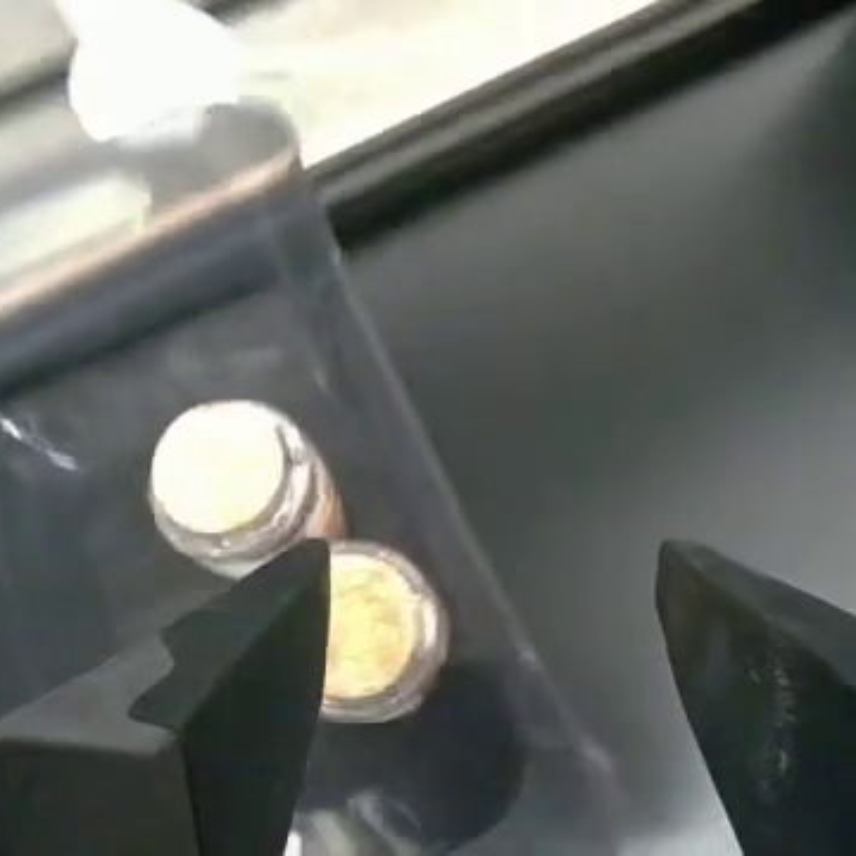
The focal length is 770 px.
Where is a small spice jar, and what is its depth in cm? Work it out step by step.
Location: (243, 488)
Edges: (154, 518), (314, 451)
Apparent size = √((314 − 154)² + (518 − 451)²) = 173 px
Real size ≈ 3.8 cm
Depth = focal length × real size / apparent size = 770 × 3.8 / 173 = 16.9 cm
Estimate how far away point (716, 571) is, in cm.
9.1
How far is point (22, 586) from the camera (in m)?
0.235
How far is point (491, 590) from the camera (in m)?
0.225
